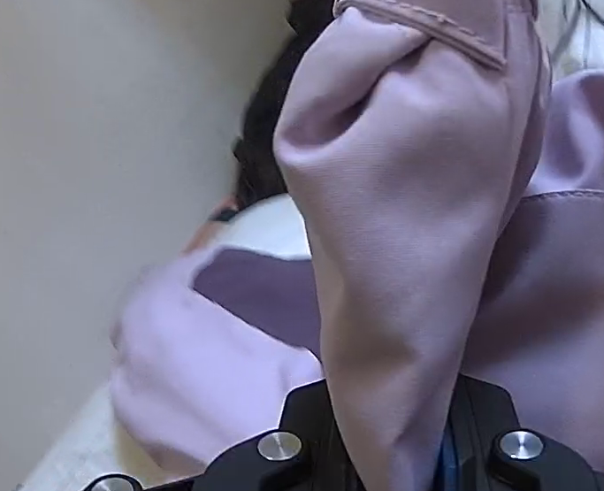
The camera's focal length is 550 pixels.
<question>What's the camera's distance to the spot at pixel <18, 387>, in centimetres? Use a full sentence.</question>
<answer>The distance between the lens and the spot at pixel <18, 387> is 69.0cm.</answer>
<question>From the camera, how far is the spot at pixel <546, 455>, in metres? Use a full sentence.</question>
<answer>From the viewpoint of this photo, the spot at pixel <546, 455> is 0.073m away.</answer>
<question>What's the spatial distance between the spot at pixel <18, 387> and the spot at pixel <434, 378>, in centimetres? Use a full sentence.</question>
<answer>Measured point to point, the spot at pixel <18, 387> and the spot at pixel <434, 378> are 77.1cm apart.</answer>
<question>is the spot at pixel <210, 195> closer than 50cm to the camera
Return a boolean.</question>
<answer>false</answer>
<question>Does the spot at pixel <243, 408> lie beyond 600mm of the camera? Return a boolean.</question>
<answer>false</answer>
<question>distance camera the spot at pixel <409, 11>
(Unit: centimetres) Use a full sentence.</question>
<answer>The distance from the camera to the spot at pixel <409, 11> is 7.6cm.</answer>
